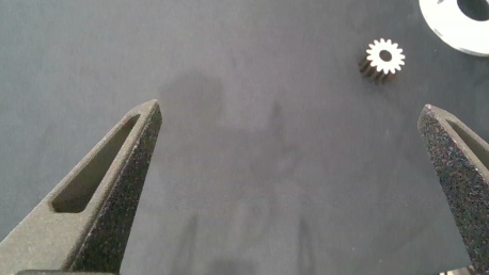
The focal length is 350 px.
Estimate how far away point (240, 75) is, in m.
0.378
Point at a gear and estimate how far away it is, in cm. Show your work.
Pixel: (383, 63)
Edges: (375, 79), (392, 42)
Size in pixels = √((392 - 375)² + (79 - 42)²) = 41 px
Actual size ≈ 4.5 cm
Depth = focal length · actual size / size in pixels = 350 · 4.5 / 41 = 38.4 cm
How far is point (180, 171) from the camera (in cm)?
33.8
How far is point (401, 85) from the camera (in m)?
0.395
